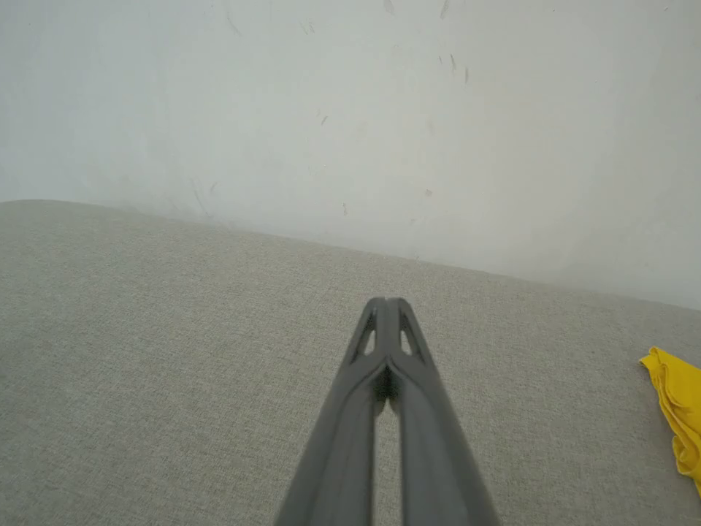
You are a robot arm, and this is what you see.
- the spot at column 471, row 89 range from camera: 412 millimeters
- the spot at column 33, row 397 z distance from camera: 253 millimeters
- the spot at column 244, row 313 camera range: 329 millimeters
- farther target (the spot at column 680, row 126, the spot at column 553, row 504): the spot at column 680, row 126
